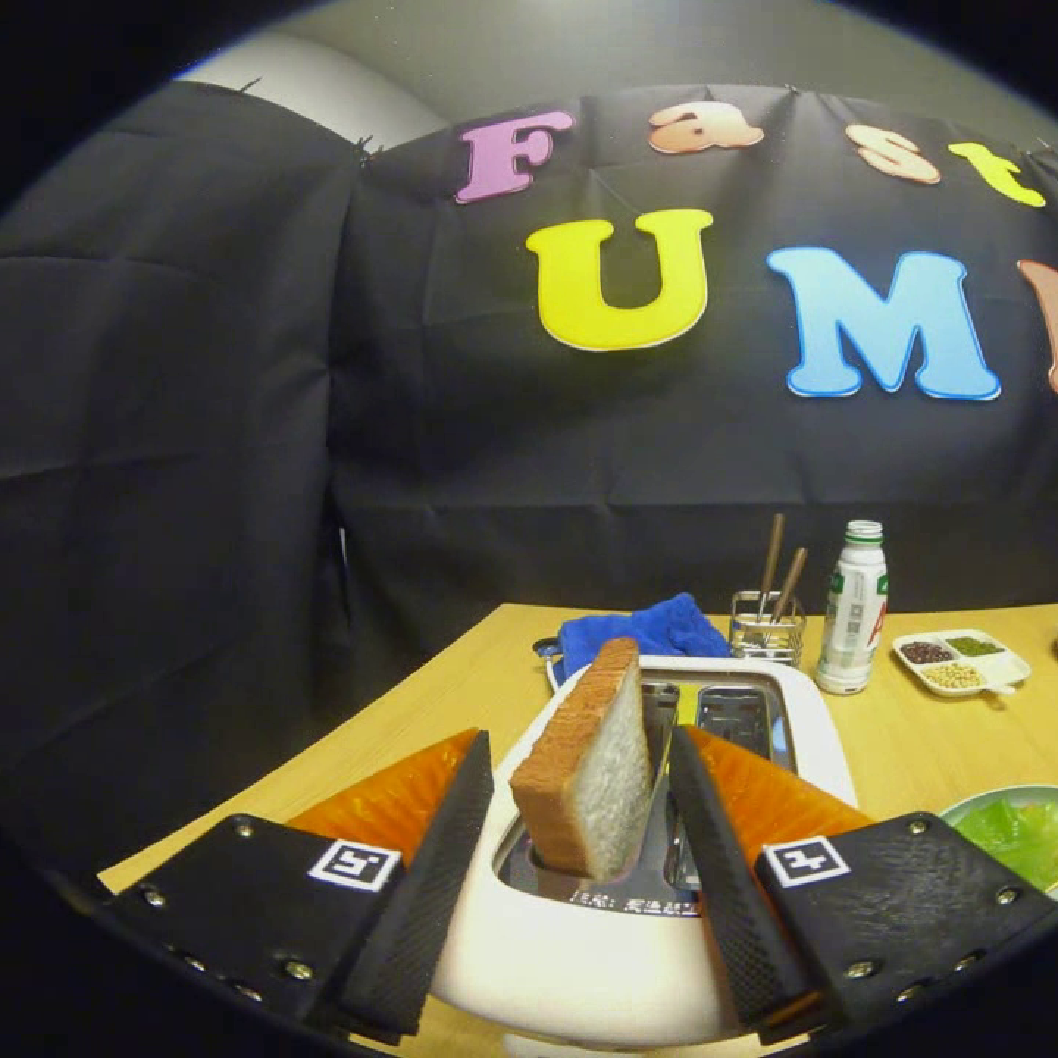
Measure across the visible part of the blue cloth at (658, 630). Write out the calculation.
True span ≈ 16.7 cm
Opposite edges: (560, 643), (712, 623)
Apparent span = sqrt((712 - 560)^2 + (643 - 623)^2) = 153 px
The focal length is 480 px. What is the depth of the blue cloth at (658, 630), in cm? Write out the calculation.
Depth = focal length * true span / apparent span = 480 * 16.7 / 153 = 52.4 cm
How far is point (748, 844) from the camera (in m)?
0.076
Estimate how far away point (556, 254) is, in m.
0.683
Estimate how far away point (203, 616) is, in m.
0.596
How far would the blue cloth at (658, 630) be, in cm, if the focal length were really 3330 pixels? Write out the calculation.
Depth = focal length * true span / apparent span = 3330 * 16.7 / 153 = 363.5 cm
